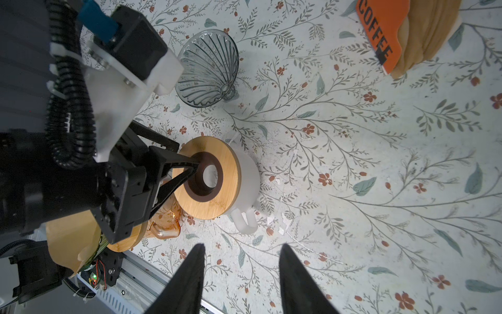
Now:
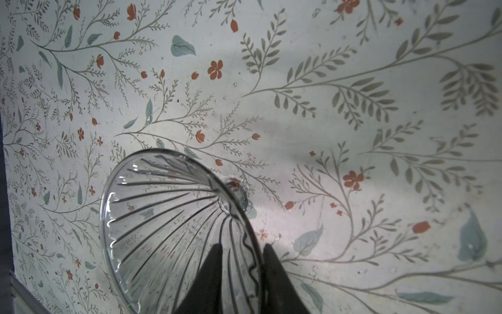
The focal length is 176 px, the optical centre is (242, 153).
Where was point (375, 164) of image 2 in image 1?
[288, 63]
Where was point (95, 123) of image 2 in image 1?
hidden
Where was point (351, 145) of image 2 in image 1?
[280, 57]
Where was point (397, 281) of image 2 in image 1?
[297, 110]
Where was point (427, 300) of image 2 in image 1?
[307, 115]
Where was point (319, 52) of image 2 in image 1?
[269, 22]
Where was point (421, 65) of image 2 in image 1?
[302, 25]
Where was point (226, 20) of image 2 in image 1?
[232, 11]
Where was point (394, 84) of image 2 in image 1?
[294, 32]
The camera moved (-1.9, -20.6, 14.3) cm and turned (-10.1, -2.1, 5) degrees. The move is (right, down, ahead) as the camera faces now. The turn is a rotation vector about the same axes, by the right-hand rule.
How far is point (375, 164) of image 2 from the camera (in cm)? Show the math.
In image 1: (288, 63)
Lens distortion: small, but non-square pixels can throw off triangulation
Depth ≈ 12.2 cm
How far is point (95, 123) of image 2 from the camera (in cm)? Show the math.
In image 1: hidden, so can't triangulate
Depth ≈ 24.1 cm
